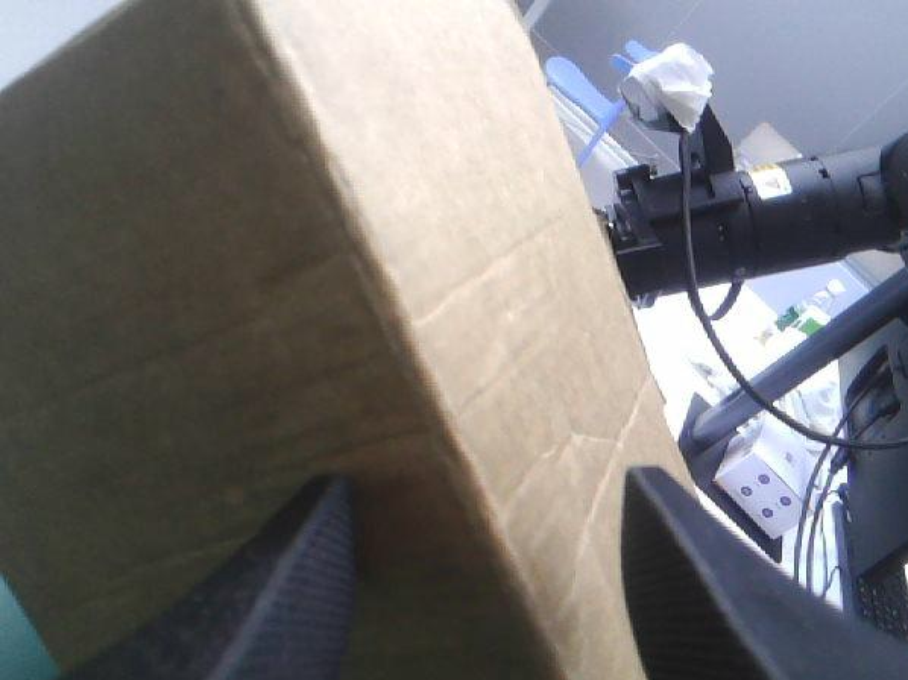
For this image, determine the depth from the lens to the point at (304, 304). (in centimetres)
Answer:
10.7cm
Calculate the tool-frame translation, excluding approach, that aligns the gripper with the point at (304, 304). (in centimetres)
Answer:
2.7cm left and 3.7cm up
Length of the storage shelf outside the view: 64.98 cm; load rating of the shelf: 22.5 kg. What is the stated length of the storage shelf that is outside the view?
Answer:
64.98 cm.
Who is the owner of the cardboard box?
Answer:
The photo cannot tell.
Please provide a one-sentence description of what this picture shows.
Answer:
A close view from a gripper shows a brown cardboard box between two dark ridged fingers, with a black robotic arm, cables and assorted items on a cluttered surface in the background.
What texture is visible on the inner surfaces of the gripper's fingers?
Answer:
Fine parallel ridges.
